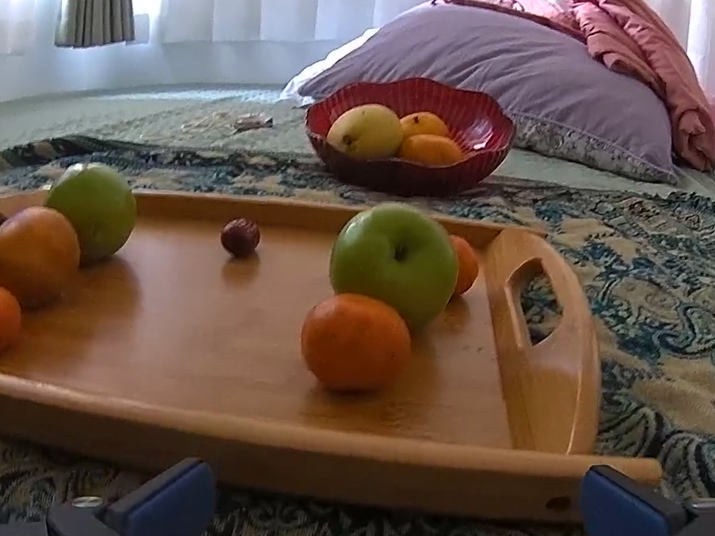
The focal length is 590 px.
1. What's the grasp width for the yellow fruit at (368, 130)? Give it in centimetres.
7 cm
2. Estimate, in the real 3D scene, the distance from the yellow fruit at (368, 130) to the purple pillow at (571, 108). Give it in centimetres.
45 cm
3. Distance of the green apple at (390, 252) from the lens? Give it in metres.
0.24 m
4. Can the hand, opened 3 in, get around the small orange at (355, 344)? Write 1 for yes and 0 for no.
1
